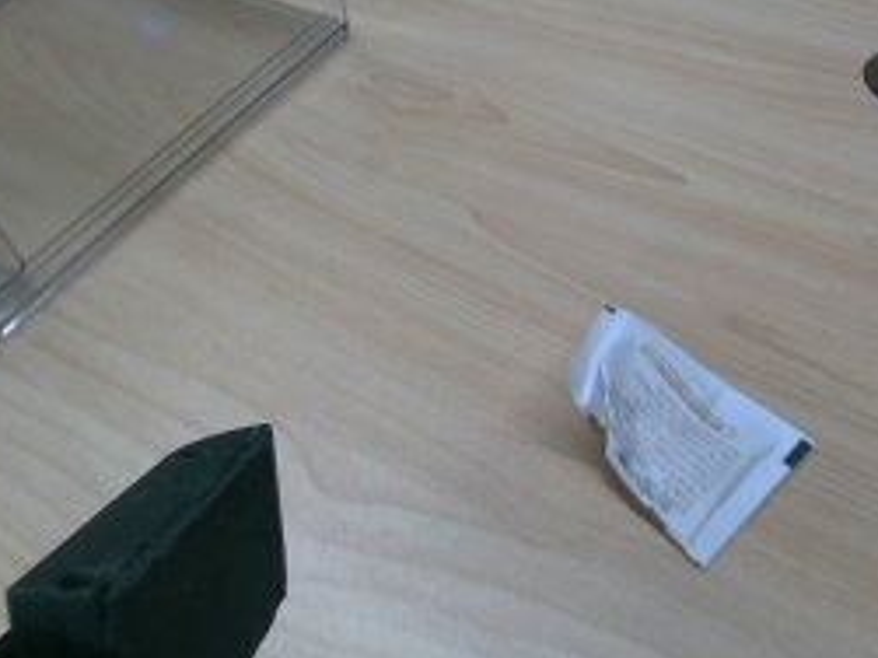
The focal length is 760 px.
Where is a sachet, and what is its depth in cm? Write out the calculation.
Position in the image: (687, 432)
Edge pixels: (572, 366), (757, 505)
Span in pixels = √((757 − 572)² + (505 − 366)²) = 231 px
Real span ≈ 5.9 cm
Depth = focal length × real span ÷ span in pixels = 760 × 5.9 ÷ 231 = 19.4 cm
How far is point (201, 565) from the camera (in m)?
0.076
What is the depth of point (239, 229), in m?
0.252
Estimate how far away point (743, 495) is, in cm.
19.2
